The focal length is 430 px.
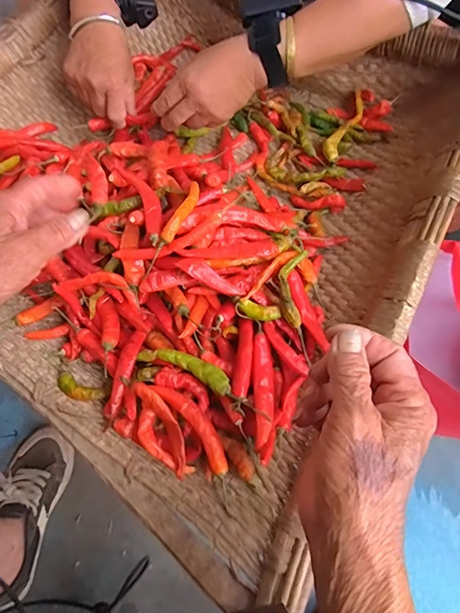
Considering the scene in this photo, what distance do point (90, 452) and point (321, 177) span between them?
0.403 m

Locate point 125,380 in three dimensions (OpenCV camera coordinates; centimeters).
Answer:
(-9.2, 6.5, 37.8)

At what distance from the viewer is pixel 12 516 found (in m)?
0.582

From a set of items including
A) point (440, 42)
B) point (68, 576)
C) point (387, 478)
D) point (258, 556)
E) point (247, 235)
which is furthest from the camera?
point (68, 576)

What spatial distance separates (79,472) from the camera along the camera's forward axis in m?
0.687

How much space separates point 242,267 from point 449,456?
1.924 feet

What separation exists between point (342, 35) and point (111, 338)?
0.414 metres

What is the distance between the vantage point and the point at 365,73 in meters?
0.580

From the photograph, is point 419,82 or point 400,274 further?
point 419,82

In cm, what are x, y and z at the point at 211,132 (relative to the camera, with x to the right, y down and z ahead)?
(-2.6, -23.8, 58.9)

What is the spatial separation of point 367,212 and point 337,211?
3.7 centimetres

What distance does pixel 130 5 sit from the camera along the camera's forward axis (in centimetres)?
51.3

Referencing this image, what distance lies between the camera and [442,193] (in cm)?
40.9

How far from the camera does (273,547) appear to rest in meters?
0.324

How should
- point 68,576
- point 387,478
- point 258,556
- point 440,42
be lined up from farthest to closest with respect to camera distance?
1. point 68,576
2. point 440,42
3. point 258,556
4. point 387,478

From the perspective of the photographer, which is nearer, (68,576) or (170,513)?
(170,513)

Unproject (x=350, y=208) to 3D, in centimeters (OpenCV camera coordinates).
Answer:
(14.4, -11.7, 51.5)

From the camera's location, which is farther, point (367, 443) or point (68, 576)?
point (68, 576)

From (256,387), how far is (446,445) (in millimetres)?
552

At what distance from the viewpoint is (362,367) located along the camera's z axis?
0.776 ft

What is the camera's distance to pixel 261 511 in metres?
0.347

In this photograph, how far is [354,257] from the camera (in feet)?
1.521

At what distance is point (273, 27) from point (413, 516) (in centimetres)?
71.7
